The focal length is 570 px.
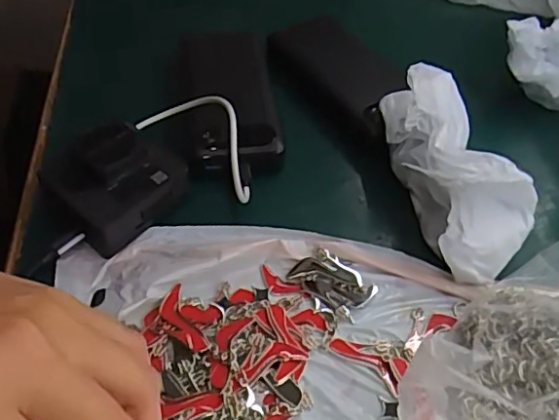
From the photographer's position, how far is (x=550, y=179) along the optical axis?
19.27 inches

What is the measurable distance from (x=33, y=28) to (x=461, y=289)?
3.103ft

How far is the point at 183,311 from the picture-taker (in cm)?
34.6

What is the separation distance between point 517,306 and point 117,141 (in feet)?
0.885

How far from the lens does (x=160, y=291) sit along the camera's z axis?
1.135 ft

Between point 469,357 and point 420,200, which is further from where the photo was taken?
point 420,200

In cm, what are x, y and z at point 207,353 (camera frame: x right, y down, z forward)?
(-4.1, 8.2, 32.6)

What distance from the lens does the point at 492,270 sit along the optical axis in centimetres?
36.2

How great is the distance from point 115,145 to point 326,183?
160 millimetres

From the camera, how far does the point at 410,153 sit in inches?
15.95

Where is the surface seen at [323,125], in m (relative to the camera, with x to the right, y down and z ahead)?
(0.036, -0.068, 0.459)

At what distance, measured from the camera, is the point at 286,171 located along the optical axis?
447 mm

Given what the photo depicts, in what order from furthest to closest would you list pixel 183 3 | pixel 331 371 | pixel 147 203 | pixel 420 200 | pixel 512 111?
pixel 183 3 → pixel 512 111 → pixel 420 200 → pixel 147 203 → pixel 331 371

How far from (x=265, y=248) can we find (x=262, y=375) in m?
0.086

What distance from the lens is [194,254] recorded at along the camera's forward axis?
367mm

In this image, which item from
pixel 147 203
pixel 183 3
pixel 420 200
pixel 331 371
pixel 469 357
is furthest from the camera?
pixel 183 3

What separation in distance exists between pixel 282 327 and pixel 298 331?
1.0 cm

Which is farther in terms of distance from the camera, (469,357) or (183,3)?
(183,3)

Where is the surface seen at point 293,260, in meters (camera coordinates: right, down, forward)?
(0.009, 0.033, 0.375)

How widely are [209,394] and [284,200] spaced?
16.5 centimetres

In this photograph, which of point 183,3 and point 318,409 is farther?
point 183,3

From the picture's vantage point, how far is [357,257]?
38.0 cm

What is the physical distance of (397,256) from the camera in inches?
14.93
